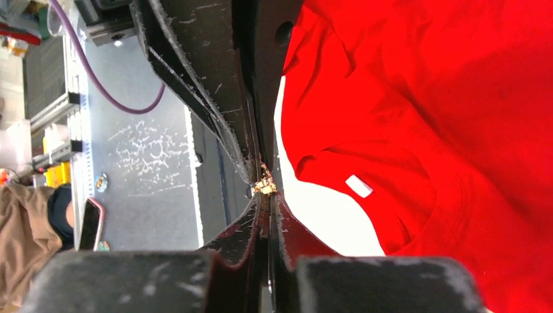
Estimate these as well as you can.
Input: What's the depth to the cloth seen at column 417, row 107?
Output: About 10.8 in.
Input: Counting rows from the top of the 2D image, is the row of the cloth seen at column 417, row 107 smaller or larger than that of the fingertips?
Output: The row number is smaller for the cloth seen at column 417, row 107.
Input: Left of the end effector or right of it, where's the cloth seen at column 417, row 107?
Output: It's right for the cloth seen at column 417, row 107.
